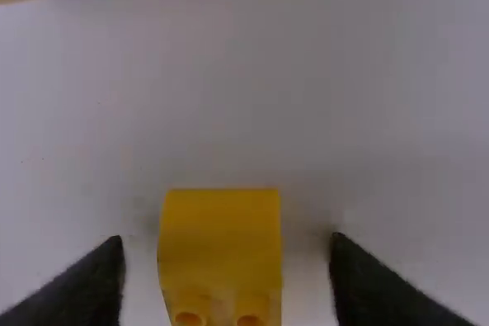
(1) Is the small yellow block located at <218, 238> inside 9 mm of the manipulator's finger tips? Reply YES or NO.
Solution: NO
